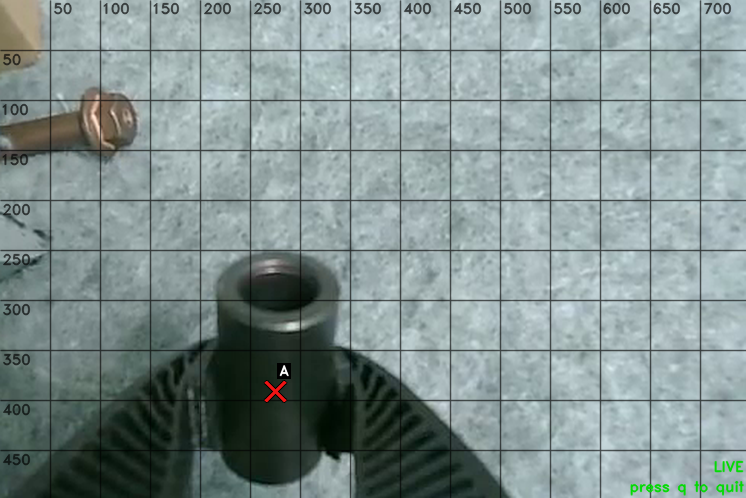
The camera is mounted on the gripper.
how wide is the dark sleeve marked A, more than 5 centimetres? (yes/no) No.
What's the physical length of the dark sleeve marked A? 4.1 centimetres.
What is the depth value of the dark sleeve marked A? 10.9 centimetres.
